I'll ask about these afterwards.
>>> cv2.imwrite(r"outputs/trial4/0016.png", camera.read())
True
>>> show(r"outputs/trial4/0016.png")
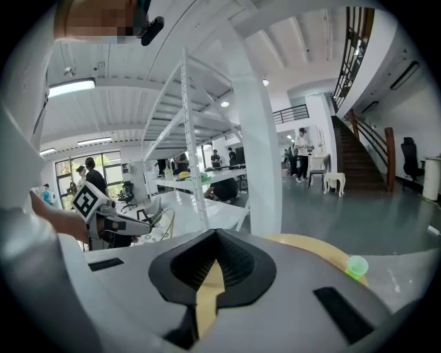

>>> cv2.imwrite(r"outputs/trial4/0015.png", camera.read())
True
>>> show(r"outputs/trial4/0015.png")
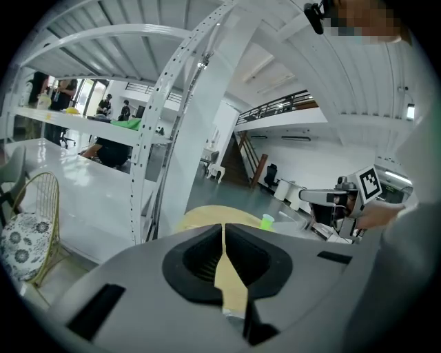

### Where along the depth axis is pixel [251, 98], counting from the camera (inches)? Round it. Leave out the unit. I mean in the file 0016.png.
26

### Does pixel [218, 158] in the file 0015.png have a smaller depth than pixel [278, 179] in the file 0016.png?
no

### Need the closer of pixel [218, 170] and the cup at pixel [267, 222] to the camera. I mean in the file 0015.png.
cup at pixel [267, 222]

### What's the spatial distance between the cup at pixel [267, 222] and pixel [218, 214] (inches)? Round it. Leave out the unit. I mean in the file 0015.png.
12

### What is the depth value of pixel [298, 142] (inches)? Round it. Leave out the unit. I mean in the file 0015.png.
139

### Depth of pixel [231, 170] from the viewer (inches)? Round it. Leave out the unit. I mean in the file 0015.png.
156

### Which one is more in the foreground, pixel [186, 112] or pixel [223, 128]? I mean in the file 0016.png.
pixel [186, 112]

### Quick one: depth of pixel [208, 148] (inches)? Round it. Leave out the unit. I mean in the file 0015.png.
146

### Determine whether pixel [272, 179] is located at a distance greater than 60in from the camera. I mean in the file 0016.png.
no

